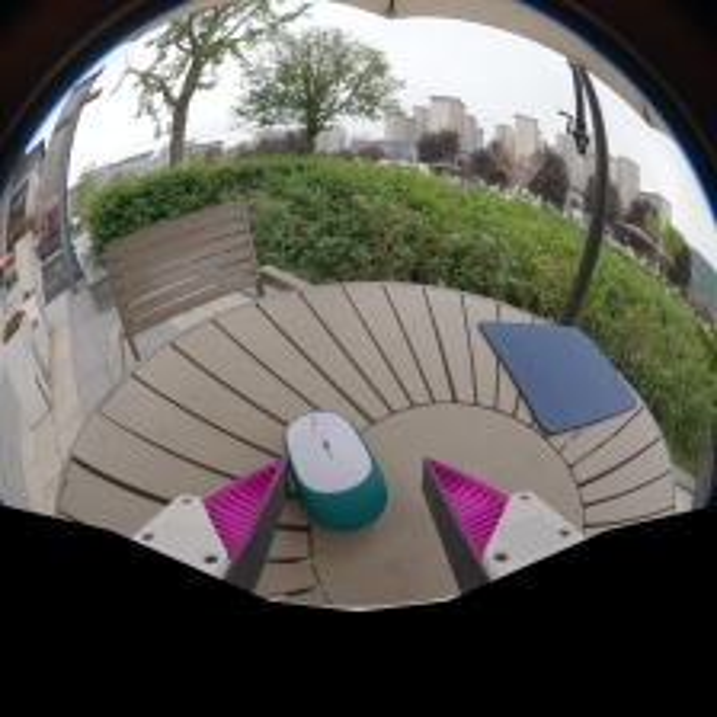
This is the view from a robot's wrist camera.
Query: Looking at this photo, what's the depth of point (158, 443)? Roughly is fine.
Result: 0.20 meters
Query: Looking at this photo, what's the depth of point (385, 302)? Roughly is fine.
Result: 0.42 meters
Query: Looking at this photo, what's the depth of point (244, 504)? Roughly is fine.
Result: 0.10 meters
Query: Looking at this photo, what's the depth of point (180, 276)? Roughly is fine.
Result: 0.65 meters
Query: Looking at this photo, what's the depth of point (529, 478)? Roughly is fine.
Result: 0.19 meters
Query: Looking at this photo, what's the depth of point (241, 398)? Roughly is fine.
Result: 0.25 meters
